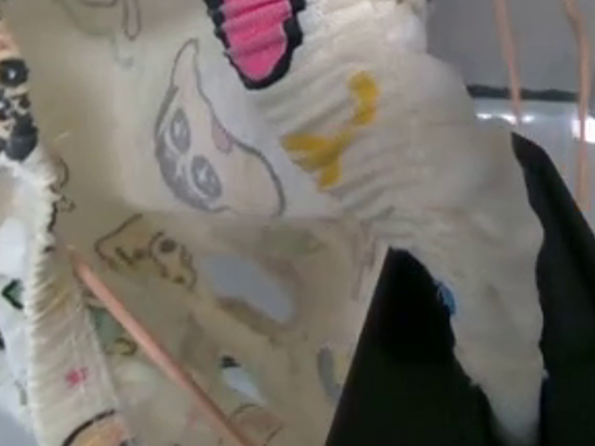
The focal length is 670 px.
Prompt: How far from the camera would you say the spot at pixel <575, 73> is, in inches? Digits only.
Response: 52.8

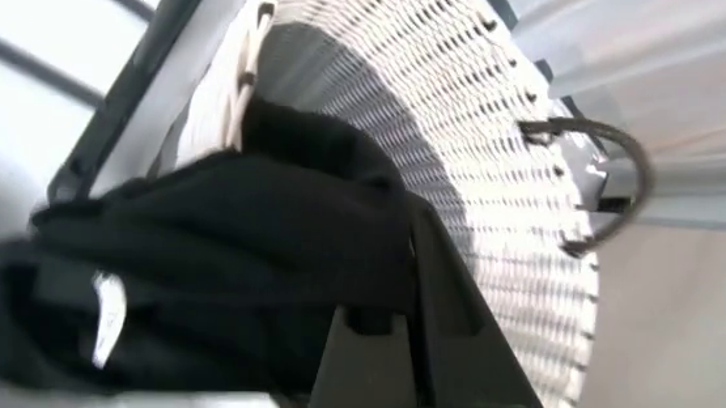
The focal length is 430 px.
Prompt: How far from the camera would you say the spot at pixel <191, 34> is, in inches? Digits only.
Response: 24.3

